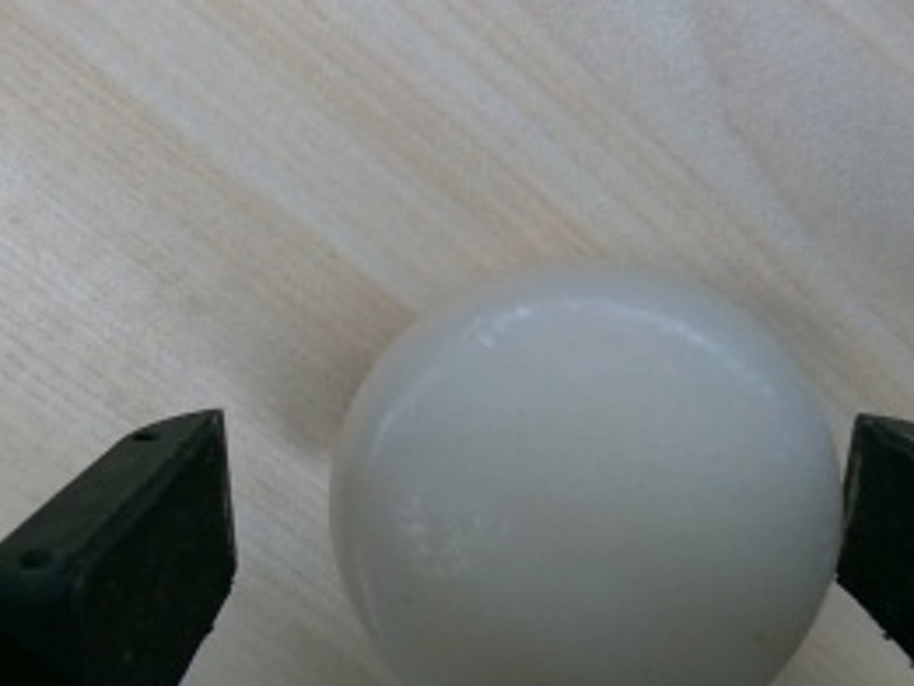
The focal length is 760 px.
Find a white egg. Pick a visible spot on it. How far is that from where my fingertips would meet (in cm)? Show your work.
Where the fingertips would meet: pixel (524, 446), depth ≈ 11.2 cm
White egg: pixel (586, 491), depth ≈ 9.7 cm
Forward = object depth - fingertip depth = 9.7 - 11.2 = -1.5 cm
Right of the fingertips ≈ 0.7 cm
Down from the fingertips ≈ 0.5 cm
Distance = sqrt(forward^2 + right^2 + down^2) = sqrt((-1.5)^2 + 0.7^2 + 0.5^2) = 1.7 cm
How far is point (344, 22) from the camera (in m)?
0.115
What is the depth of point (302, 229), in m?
0.121
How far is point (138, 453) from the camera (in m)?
0.082
